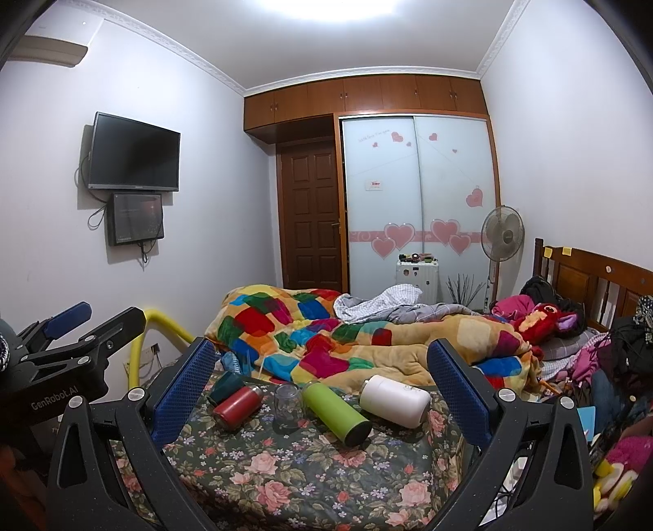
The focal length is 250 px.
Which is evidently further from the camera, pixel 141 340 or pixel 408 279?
pixel 408 279

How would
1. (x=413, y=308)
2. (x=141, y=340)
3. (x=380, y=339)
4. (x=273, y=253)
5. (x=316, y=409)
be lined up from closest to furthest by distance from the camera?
(x=316, y=409) → (x=380, y=339) → (x=413, y=308) → (x=141, y=340) → (x=273, y=253)

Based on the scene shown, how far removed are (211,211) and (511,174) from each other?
2.612 m

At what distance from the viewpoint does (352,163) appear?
7.313ft

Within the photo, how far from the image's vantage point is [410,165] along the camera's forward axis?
81.85 inches

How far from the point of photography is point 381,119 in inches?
80.93

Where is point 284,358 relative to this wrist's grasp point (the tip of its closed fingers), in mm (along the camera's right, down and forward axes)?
(-125, 287, 748)

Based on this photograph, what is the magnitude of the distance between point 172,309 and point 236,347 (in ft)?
3.127

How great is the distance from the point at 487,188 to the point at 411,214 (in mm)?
820

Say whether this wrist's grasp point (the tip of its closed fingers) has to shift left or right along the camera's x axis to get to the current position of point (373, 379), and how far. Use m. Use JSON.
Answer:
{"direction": "right", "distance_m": 0.113}

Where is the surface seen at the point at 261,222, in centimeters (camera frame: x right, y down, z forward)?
(-67.2, -56.6, 292.9)

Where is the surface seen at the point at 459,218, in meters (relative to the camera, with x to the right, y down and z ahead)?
(1.301, -0.475, 2.031)

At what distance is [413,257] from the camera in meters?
2.034

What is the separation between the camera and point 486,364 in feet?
2.128

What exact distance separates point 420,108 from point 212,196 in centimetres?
208.8

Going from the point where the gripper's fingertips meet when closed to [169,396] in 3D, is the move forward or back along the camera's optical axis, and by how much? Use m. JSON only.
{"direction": "back", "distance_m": 0.056}

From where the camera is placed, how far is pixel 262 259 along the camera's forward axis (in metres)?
2.949

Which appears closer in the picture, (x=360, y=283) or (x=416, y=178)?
(x=416, y=178)

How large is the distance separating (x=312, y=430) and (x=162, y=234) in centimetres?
145.8

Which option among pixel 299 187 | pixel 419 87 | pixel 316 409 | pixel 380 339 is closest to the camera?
pixel 316 409

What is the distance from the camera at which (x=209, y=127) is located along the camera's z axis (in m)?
1.818

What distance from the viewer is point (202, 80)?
1.583m

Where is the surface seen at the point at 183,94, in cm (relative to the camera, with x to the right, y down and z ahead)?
(-106.2, -138.5, 141.8)

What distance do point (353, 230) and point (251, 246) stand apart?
1128 mm

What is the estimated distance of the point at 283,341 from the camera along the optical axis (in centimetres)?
101.7

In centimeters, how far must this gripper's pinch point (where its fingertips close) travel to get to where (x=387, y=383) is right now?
41.0

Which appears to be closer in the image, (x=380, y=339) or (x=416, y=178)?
(x=380, y=339)
